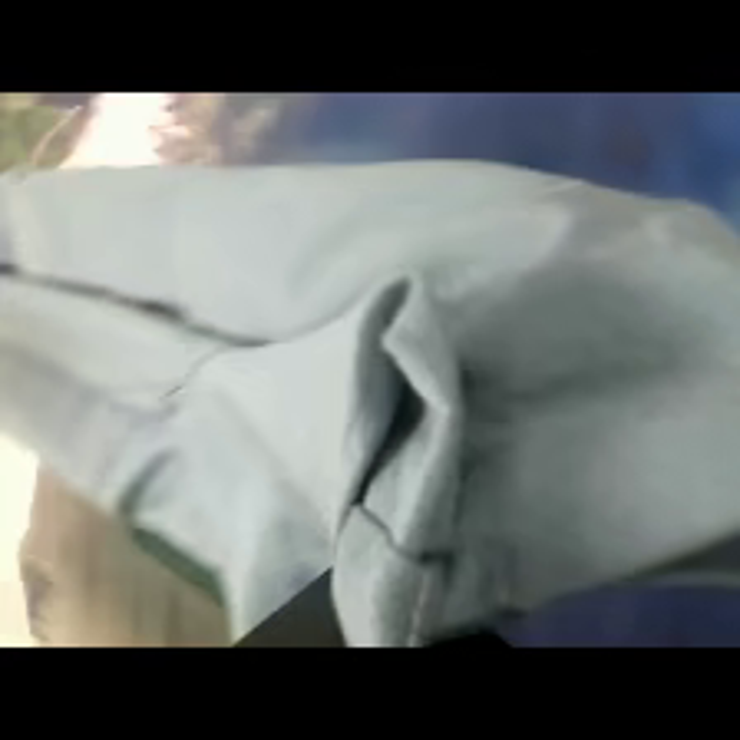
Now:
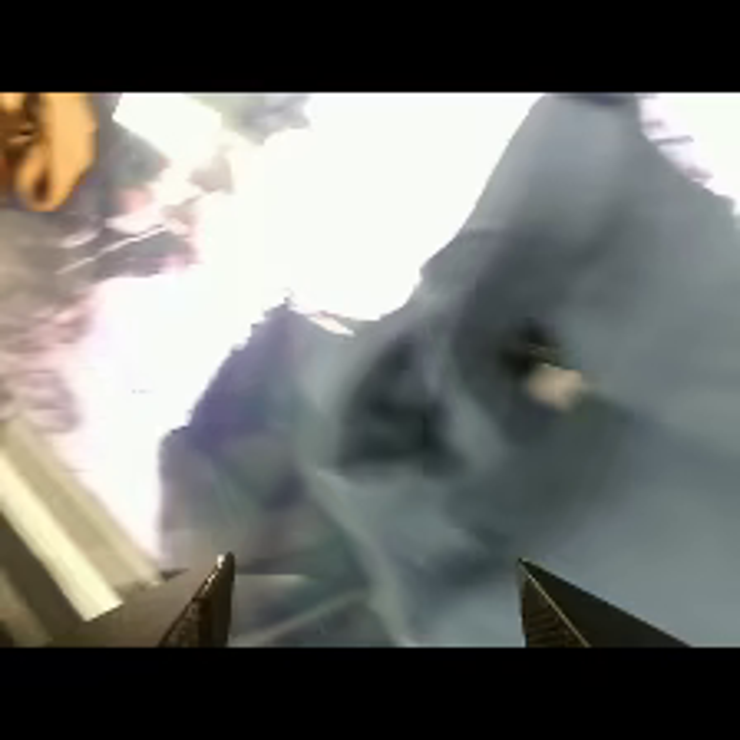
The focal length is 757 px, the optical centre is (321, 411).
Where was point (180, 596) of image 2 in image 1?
on the gripper
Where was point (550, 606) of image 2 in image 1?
on the gripper
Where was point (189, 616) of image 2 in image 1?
on the gripper
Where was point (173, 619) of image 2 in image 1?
on the gripper
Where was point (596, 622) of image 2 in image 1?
on the gripper
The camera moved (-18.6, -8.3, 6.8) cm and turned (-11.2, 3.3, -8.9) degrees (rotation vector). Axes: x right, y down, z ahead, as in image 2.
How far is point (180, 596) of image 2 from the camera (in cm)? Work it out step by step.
Match in image 1: it moves with the camera, so can't triangulate
Depth by eye ≈ 16.1 cm
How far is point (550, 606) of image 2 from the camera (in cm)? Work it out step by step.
Match in image 1: it moves with the camera, so can't triangulate
Depth by eye ≈ 16.4 cm
